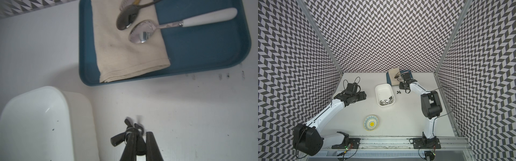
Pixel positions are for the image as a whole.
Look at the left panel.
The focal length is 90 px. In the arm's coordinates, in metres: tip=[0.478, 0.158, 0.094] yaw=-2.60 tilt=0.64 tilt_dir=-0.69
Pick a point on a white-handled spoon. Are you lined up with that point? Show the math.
White-handled spoon: at (141, 33)
Going straight down, the gripper lands at: (143, 117)
Error right in the picture: about 0.000 m
Error up in the picture: about 0.141 m
Picture right, in the arm's axes = (cos(yaw), sin(yaw)) = (cos(-2.60), sin(-2.60)) = (-0.857, -0.516)
Picture up, in the arm's axes = (-sin(yaw), cos(yaw)) = (0.516, -0.857)
Move = error right * picture right + error up * picture up = 0.000 * (-0.857, -0.516) + 0.141 * (0.516, -0.857) = (0.073, -0.121) m
Goal = tip + move = (0.478, 0.158) + (0.073, -0.121) = (0.551, 0.037) m
Distance to move = sqrt(0.073^2 + (-0.121)^2) = 0.141 m
Lined up (within 0.02 m)? 0.141 >= 0.02, so no
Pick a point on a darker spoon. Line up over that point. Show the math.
Darker spoon: at (125, 18)
Going straight down, the gripper lands at: (143, 117)
Error right in the picture: about -0.030 m
Error up in the picture: about 0.175 m
Picture right, in the arm's axes = (cos(yaw), sin(yaw)) = (cos(-2.60), sin(-2.60)) = (-0.857, -0.516)
Picture up, in the arm's axes = (-sin(yaw), cos(yaw)) = (0.516, -0.857)
Move = error right * picture right + error up * picture up = -0.030 * (-0.857, -0.516) + 0.175 * (0.516, -0.857) = (0.116, -0.134) m
Goal = tip + move = (0.478, 0.158) + (0.116, -0.134) = (0.594, 0.024) m
Distance to move = sqrt(0.116^2 + (-0.134)^2) = 0.177 m
Lined up before moving (within 0.02 m)? 0.177 >= 0.02, so no
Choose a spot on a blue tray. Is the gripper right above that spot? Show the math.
Blue tray: at (209, 48)
Going straight down, the gripper lands at: (143, 117)
Error right in the picture: about 0.111 m
Error up in the picture: about 0.112 m
Picture right, in the arm's axes = (cos(yaw), sin(yaw)) = (cos(-2.60), sin(-2.60)) = (-0.857, -0.516)
Picture up, in the arm's axes = (-sin(yaw), cos(yaw)) = (0.516, -0.857)
Move = error right * picture right + error up * picture up = 0.111 * (-0.857, -0.516) + 0.112 * (0.516, -0.857) = (-0.037, -0.153) m
Goal = tip + move = (0.478, 0.158) + (-0.037, -0.153) = (0.441, 0.005) m
Distance to move = sqrt((-0.037)^2 + (-0.153)^2) = 0.157 m
Lined up (within 0.02 m)? 0.157 >= 0.02, so no
